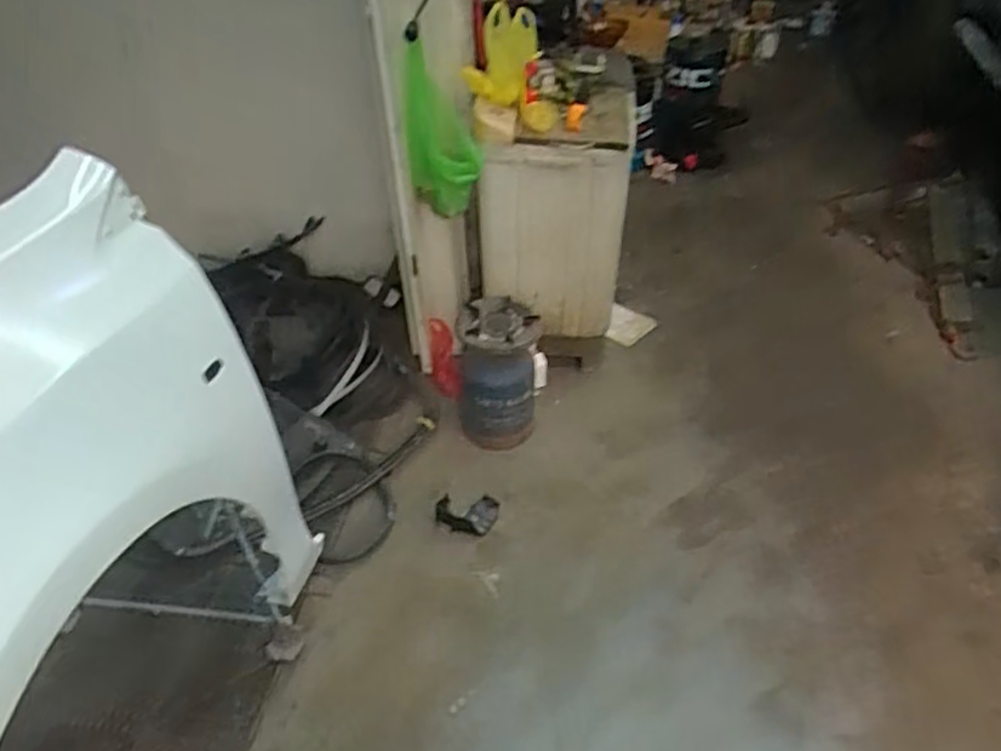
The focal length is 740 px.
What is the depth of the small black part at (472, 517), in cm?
180.9
